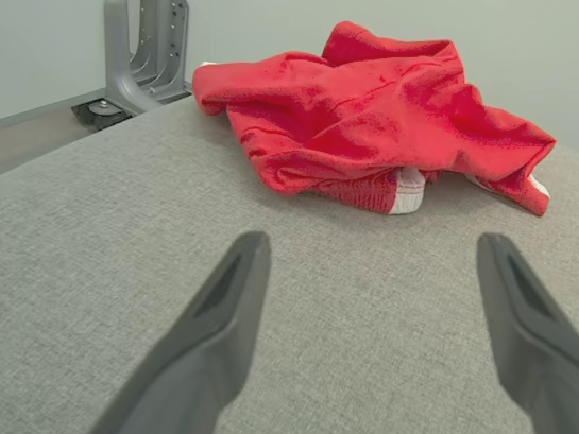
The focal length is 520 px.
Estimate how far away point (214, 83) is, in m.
0.318
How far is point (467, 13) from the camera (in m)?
0.715
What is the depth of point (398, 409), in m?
0.206
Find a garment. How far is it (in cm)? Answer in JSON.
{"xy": [359, 118], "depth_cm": 26.6}
